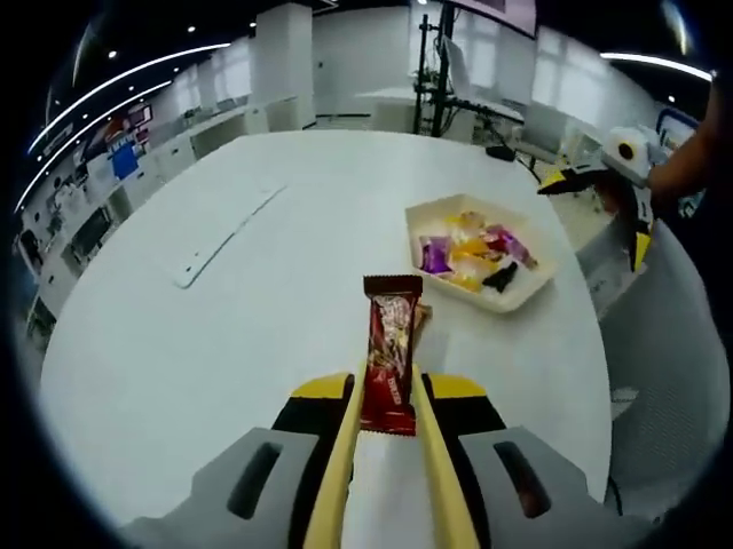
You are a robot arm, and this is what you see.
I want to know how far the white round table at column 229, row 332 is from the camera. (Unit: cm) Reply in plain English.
Looks like 22.9 centimeters.

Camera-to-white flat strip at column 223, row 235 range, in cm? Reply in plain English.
It's 34.7 centimeters away.

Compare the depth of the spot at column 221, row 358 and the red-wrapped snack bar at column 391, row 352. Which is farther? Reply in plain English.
It's the spot at column 221, row 358.

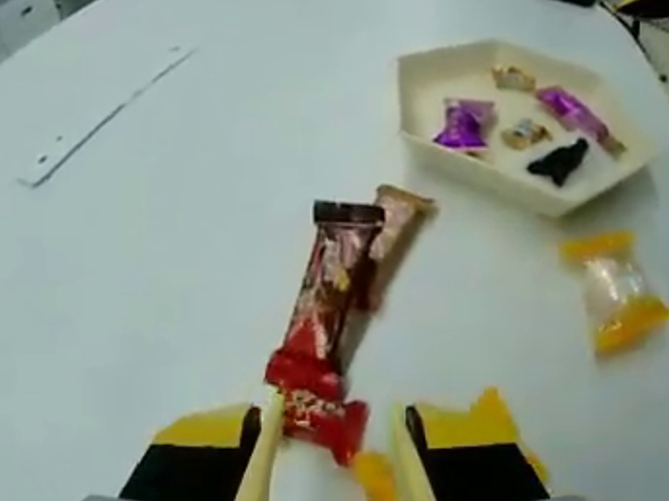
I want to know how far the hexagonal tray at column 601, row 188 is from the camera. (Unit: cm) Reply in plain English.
Looks like 20.9 centimeters.

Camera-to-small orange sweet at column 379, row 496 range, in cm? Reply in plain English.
It's 14.5 centimeters away.

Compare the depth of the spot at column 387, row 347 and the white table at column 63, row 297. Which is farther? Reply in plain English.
It's the white table at column 63, row 297.

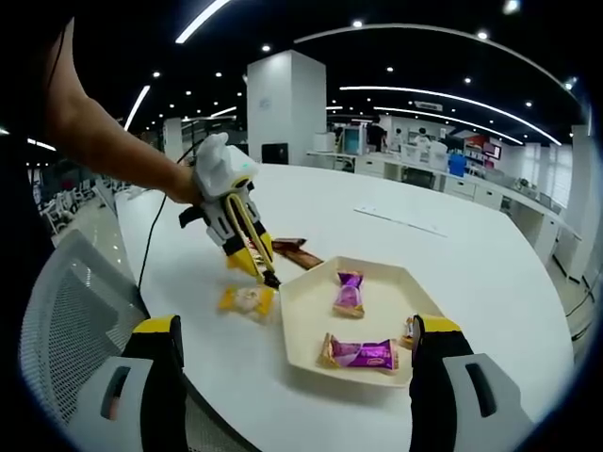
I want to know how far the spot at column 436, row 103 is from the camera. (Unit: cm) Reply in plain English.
Looks like 373.3 centimeters.

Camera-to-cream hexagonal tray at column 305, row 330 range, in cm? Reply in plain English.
It's 21.9 centimeters away.

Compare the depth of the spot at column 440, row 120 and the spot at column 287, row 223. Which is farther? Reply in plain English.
It's the spot at column 440, row 120.

